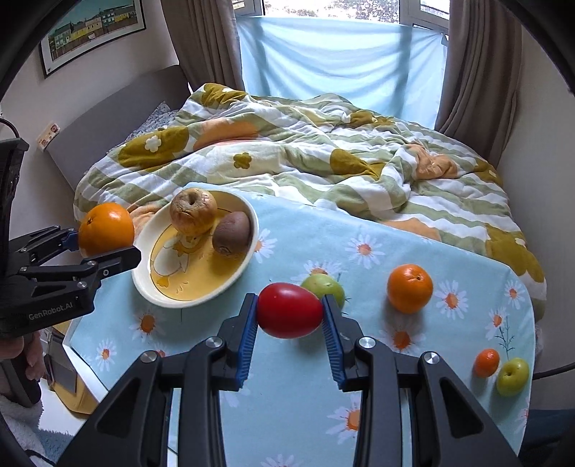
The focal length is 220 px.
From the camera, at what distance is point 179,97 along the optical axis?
115.2cm

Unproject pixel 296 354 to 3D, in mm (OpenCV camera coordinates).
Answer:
(9, 118, 219)

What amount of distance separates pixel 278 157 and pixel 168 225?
47.5 cm

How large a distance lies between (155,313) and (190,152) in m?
0.74

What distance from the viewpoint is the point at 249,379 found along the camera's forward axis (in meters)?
0.20

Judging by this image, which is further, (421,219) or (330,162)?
(330,162)

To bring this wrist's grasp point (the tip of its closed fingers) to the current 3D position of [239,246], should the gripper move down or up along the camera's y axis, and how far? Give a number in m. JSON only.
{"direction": "up", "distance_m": 0.035}

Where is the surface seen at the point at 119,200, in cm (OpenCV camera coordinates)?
(-65.2, -17.6, 66.0)

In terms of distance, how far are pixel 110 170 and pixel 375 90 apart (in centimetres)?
148.7

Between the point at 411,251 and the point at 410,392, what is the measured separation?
0.26m

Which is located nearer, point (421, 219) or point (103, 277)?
point (103, 277)

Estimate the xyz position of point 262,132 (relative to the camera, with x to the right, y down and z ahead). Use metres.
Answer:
(-0.104, -0.464, 0.813)

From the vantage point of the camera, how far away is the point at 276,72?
115.0 centimetres

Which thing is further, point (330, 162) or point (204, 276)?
point (330, 162)

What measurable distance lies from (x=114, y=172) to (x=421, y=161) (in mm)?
1201

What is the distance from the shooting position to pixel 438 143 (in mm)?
798

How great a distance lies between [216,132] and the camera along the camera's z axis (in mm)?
762

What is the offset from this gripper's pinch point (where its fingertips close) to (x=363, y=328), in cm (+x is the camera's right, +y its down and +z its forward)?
(8.4, 5.7, 10.0)

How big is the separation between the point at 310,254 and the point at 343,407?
19.5 centimetres

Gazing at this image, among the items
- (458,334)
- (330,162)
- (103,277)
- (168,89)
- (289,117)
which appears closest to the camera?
(103,277)

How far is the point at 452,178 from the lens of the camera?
0.64 meters

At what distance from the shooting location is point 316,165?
674mm

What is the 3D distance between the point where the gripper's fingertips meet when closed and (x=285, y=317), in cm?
2.9

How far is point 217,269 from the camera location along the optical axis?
0.919 feet

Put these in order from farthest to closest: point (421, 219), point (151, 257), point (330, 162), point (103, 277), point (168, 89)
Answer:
point (168, 89)
point (330, 162)
point (421, 219)
point (151, 257)
point (103, 277)

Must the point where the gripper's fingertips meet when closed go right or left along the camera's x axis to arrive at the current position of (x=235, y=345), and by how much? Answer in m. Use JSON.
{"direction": "left", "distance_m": 0.020}

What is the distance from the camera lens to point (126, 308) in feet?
0.84
